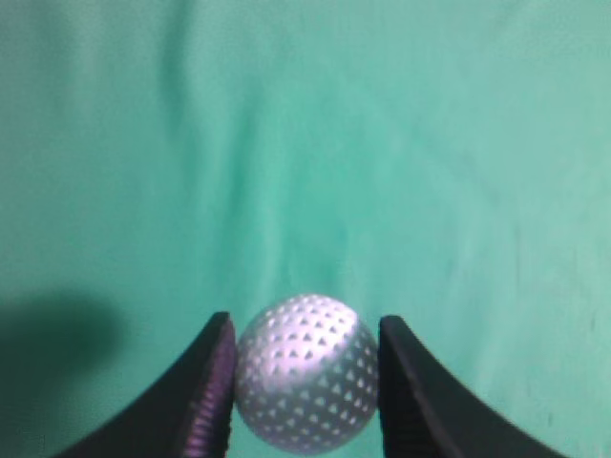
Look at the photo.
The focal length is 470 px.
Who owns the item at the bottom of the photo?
Can't tell from the photo.
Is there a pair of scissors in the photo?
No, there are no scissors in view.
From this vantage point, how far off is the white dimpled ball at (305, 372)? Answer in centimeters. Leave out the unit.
10.7
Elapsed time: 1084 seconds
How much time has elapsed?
The elapsed time is 1084 seconds.
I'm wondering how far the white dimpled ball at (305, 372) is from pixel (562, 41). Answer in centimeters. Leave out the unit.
26.2
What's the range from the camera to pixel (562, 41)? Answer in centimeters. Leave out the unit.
27.5
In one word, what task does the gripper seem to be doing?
Grasping
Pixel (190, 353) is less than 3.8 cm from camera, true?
no
